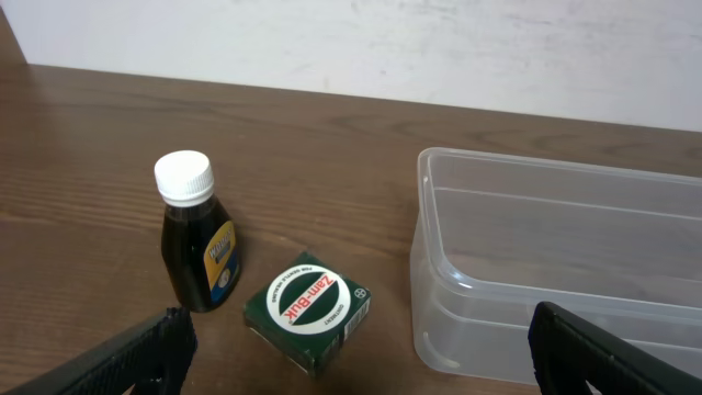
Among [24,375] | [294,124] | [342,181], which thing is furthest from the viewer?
[294,124]

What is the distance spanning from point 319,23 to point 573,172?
1.322ft

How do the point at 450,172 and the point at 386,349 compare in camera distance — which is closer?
the point at 386,349

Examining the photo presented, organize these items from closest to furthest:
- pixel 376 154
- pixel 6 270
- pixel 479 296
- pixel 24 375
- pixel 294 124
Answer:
1. pixel 479 296
2. pixel 24 375
3. pixel 6 270
4. pixel 376 154
5. pixel 294 124

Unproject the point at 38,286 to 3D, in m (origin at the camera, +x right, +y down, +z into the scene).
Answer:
(-0.229, 0.064, 0.256)

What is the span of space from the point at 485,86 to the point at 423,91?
9.6cm

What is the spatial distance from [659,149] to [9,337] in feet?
2.507

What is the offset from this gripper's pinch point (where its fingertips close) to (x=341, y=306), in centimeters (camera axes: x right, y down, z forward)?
(-0.7, 3.8, 14.1)

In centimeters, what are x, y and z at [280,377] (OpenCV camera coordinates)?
(-4.6, 11.2, 22.2)

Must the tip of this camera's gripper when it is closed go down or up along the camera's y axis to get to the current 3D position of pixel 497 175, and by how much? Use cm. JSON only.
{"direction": "up", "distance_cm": 5.3}

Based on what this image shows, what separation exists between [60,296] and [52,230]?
8.1 centimetres

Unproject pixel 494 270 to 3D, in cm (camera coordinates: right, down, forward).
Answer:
(12.2, 6.3, 31.0)

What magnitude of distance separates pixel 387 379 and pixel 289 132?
335 millimetres

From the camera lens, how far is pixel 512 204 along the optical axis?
30.4cm

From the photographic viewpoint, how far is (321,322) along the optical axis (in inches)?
8.91

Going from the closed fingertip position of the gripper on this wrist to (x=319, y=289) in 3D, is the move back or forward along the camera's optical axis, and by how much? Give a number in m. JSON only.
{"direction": "forward", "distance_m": 0.151}

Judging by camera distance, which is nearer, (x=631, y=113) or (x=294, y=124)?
(x=294, y=124)

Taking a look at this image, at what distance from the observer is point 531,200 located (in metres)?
0.300

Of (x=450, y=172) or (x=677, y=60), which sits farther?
(x=677, y=60)

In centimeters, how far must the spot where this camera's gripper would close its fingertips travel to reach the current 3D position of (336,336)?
13.8

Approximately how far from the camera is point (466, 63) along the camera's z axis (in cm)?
54.2

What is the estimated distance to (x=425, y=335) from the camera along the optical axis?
0.228 metres

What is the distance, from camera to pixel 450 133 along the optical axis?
512 mm

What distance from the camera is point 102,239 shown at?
298 millimetres

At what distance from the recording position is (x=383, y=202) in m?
0.372

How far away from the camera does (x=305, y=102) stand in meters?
0.552
